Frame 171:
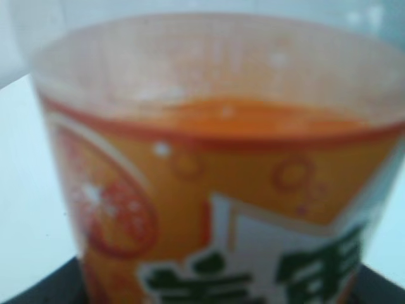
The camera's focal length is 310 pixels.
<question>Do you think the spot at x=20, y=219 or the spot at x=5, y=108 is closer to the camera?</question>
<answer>the spot at x=20, y=219</answer>
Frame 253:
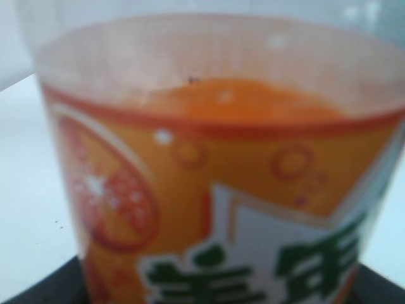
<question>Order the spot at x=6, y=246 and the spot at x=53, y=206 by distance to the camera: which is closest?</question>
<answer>the spot at x=6, y=246</answer>
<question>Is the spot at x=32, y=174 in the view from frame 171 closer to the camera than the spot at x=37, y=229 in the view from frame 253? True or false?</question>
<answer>false</answer>
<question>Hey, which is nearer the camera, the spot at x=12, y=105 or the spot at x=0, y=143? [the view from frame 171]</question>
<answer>the spot at x=0, y=143</answer>
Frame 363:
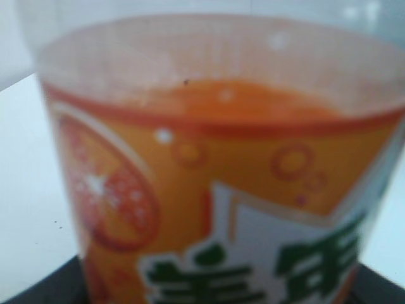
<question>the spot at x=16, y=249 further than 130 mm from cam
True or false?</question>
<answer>true</answer>
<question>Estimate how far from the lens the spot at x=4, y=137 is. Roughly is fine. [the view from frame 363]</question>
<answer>332 mm</answer>
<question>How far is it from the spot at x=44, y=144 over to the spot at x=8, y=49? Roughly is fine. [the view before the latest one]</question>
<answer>271 mm</answer>
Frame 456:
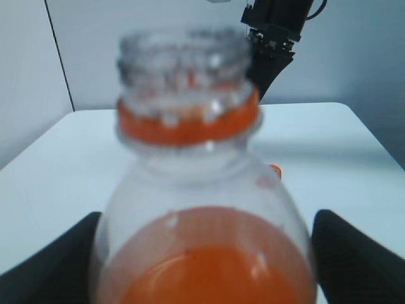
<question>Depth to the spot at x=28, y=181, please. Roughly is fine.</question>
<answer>435 mm</answer>
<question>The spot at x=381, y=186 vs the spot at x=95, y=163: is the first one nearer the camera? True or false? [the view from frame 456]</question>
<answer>true</answer>
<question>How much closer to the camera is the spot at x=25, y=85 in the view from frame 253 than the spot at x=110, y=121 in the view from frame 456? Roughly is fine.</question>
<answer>150 mm</answer>
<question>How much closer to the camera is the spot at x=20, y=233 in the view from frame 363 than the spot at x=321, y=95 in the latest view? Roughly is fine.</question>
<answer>448 mm</answer>
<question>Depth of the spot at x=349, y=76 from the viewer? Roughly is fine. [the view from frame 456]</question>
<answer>642 mm</answer>
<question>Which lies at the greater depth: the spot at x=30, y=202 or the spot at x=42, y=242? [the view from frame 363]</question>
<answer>the spot at x=30, y=202</answer>
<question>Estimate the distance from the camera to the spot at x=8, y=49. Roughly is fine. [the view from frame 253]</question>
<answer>496 mm</answer>
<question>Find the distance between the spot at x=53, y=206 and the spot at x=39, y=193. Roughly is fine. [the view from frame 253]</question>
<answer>22 mm</answer>
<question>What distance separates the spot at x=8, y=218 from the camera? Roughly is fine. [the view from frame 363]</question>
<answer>229 mm</answer>
